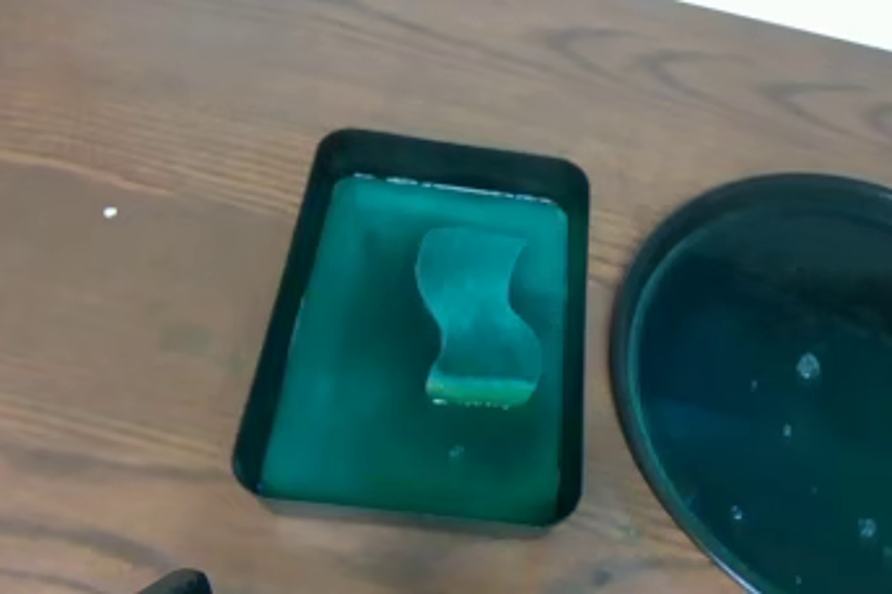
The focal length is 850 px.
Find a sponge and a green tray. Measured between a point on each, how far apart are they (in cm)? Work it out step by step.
Sponge: pixel (478, 320), depth ~ 52.3 cm
Green tray: pixel (276, 411), depth ~ 49.4 cm
Gap across the image ~ 12.8 cm
Depth gap = 52.3 - 49.4 = 2.9 cm
Straight-line distance = sqrt(gap across the image**2 + depth gap**2) = sqrt(12.8**2 + 2.9**2) = 13.1 cm
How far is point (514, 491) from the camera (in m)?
0.492
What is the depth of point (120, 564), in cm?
44.0
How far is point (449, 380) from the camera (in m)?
0.499
